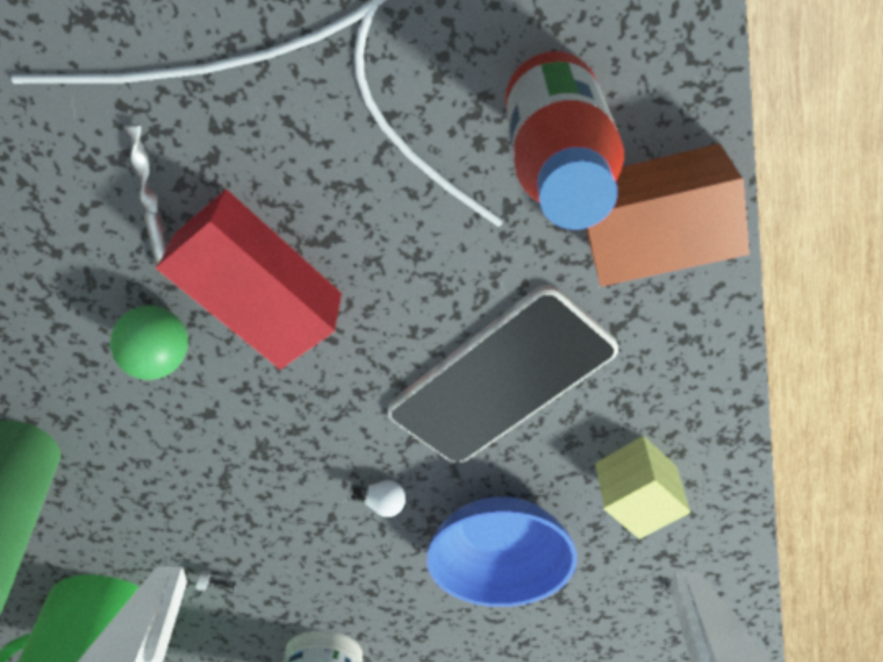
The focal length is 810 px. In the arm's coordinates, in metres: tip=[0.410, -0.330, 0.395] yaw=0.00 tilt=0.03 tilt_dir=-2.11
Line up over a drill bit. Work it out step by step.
Drill bit: pixel (148, 194)
Spot straight below the gripper: (443, 12)
Error right in the image ≈ -0.156 m
Error up in the image ≈ -0.096 m
Image right, in the arm's axes = (cos(yaw), sin(yaw)) = (cos(0.00), sin(0.00)) = (1.000, 0.000)
Image up, in the arm's axes = (-sin(yaw), cos(yaw)) = (0.000, 1.000)
Move = error right × image right + error up × image up = -0.156 × (1.000, 0.000) + (-0.096) × (0.000, 1.000) = (-0.156, -0.096) m
Target = tip + move = (0.410, -0.330) + (-0.156, -0.096) = (0.254, -0.426) m
Distance to move = √((-0.156)² + (-0.096)²) = 0.183 m
Lined up before the move (within 0.02 m)? 0.183 ≥ 0.02, so no
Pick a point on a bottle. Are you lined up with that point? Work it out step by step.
Bottle: pixel (564, 140)
Spot straight below the gripper: (443, 12)
Error right in the image ≈ 0.049 m
Error up in the image ≈ -0.025 m
Image right, in the arm's axes = (cos(yaw), sin(yaw)) = (cos(0.00), sin(0.00)) = (1.000, 0.000)
Image up, in the arm's axes = (-sin(yaw), cos(yaw)) = (0.000, 1.000)
Move = error right × image right + error up × image up = 0.049 × (1.000, 0.000) + (-0.025) × (0.000, 1.000) = (0.049, -0.025) m
Target = tip + move = (0.410, -0.330) + (0.049, -0.025) = (0.459, -0.355) m
Distance to move = √(0.049² + (-0.025)²) = 0.055 m
Lined up (within 0.02 m)? 0.055 ≥ 0.02, so no
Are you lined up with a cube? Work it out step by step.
Cube: pixel (641, 487)
Spot straight below the gripper: (443, 12)
Error right in the image ≈ 0.128 m
Error up in the image ≈ -0.280 m
Image right, in the arm's axes = (cos(yaw), sin(yaw)) = (cos(0.00), sin(0.00)) = (1.000, 0.000)
Image up, in the arm's axes = (-sin(yaw), cos(yaw)) = (0.000, 1.000)
Move = error right × image right + error up × image up = 0.128 × (1.000, 0.000) + (-0.280) × (0.000, 1.000) = (0.128, -0.280) m
Target = tip + move = (0.410, -0.330) + (0.128, -0.280) = (0.538, -0.610) m
Distance to move = √(0.128² + (-0.280)²) = 0.308 m
Lined up (within 0.02 m)? 0.308 ≥ 0.02, so no
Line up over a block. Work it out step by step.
Block: pixel (672, 217)
Spot straight below the gripper: (443, 12)
Error right in the image ≈ 0.113 m
Error up in the image ≈ -0.086 m
Image right, in the arm's axes = (cos(yaw), sin(yaw)) = (cos(0.00), sin(0.00)) = (1.000, 0.000)
Image up, in the arm's axes = (-sin(yaw), cos(yaw)) = (0.000, 1.000)
Move = error right × image right + error up × image up = 0.113 × (1.000, 0.000) + (-0.086) × (0.000, 1.000) = (0.113, -0.086) m
Target = tip + move = (0.410, -0.330) + (0.113, -0.086) = (0.523, -0.416) m
Distance to move = √(0.113² + (-0.086)²) = 0.142 m
Lined up before the move (within 0.02 m)? 0.142 ≥ 0.02, so no
